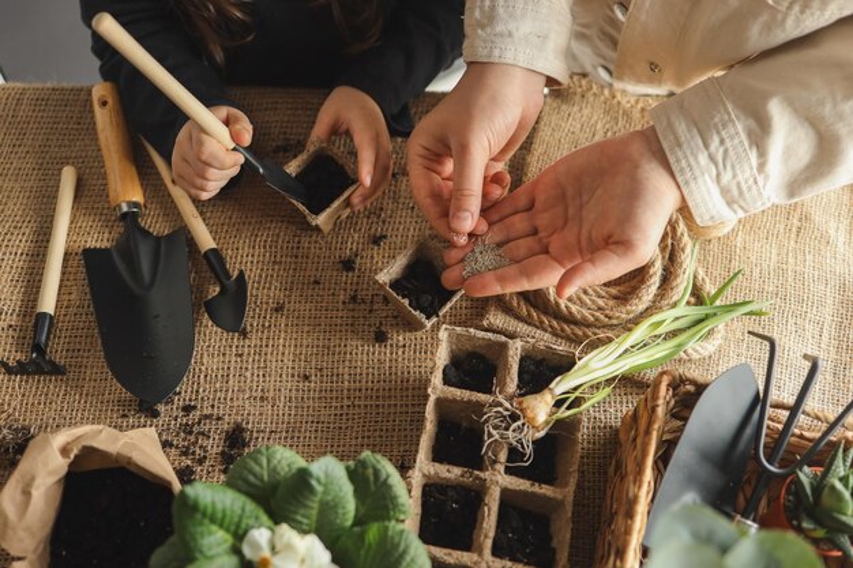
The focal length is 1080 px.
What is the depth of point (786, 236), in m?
0.96
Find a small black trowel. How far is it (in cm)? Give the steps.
Position in the image: (228, 284)
Edge pixels: (145, 140), (241, 327)
Size in pixels = √((241 − 145)² + (327 − 140)²) = 210 px
Physical size ≈ 17.9 cm
Depth = focal length × physical size / size in pixels = 1080 × 17.9 / 210 = 92.1 cm
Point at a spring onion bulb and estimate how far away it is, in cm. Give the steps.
Position in the image: (613, 364)
Edge pixels: (485, 443), (739, 274)
Size in pixels = √((739 − 485)² + (443 − 274)²) = 305 px
Physical size ≈ 24.2 cm
Depth = focal length × physical size / size in pixels = 1080 × 24.2 / 305 = 85.7 cm
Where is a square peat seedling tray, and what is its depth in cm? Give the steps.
Position in the image: (419, 284)
Edge pixels: (413, 247), (424, 328)
Size in pixels = √((424 − 413)² + (328 − 247)²) = 82 px
Physical size ≈ 6.9 cm
Depth = focal length × physical size / size in pixels = 1080 × 6.9 / 82 = 90.9 cm
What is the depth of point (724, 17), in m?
0.83
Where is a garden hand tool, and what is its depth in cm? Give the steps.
Position in the image: (138, 277)
Edge pixels: (108, 83), (157, 399)
Size in pixels = √((157 − 108)² + (399 − 83)²) = 320 px
Physical size ≈ 27.1 cm
Depth = focal length × physical size / size in pixels = 1080 × 27.1 / 320 = 91.5 cm
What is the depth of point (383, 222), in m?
0.97
